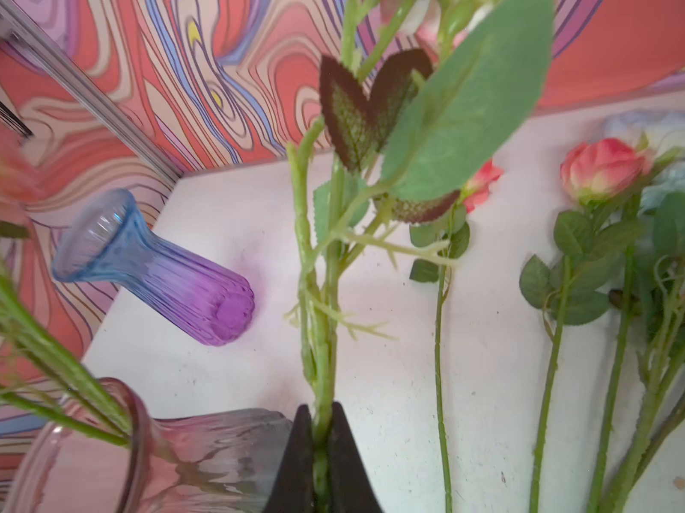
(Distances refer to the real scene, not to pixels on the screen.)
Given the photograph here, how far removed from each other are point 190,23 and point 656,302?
65.3 centimetres

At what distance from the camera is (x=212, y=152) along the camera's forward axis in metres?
0.656

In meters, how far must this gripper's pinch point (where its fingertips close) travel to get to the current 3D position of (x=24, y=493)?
0.203

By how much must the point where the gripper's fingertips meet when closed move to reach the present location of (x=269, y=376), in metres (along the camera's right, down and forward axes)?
(-0.086, 0.096, 0.272)

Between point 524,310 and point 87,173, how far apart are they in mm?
801

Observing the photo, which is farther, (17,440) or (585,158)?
(17,440)

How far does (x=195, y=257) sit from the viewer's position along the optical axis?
0.341 meters

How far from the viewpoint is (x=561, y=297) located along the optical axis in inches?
11.59

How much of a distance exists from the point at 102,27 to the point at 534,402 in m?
0.789

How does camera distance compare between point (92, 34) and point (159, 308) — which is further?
point (92, 34)

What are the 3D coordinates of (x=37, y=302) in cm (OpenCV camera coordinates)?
(-58.1, 8.3, 49.2)

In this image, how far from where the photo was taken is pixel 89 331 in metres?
0.568

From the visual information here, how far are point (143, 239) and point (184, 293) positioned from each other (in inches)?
2.97

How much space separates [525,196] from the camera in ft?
1.220

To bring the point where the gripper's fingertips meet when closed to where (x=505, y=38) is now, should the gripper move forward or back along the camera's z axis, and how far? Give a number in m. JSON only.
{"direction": "back", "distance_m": 0.027}

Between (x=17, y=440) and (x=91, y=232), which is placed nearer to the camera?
(x=91, y=232)

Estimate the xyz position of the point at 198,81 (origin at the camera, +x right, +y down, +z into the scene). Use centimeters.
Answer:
(-27.4, -30.9, 51.6)

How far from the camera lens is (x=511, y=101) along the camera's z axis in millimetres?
72

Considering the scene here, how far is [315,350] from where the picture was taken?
0.095 m

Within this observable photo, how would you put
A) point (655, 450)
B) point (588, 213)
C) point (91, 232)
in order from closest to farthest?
point (655, 450) → point (91, 232) → point (588, 213)

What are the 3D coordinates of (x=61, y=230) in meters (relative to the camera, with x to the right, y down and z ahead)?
(-0.566, -0.050, 0.524)

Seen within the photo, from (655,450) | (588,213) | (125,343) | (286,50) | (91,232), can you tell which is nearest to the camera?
(655,450)

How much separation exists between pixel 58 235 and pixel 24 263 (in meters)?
0.072

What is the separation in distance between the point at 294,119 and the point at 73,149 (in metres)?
0.462

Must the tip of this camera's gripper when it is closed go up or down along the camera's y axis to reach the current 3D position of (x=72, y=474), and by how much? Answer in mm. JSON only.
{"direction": "down", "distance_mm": 78}

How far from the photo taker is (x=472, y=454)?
0.882 feet

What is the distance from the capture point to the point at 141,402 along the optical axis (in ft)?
0.517
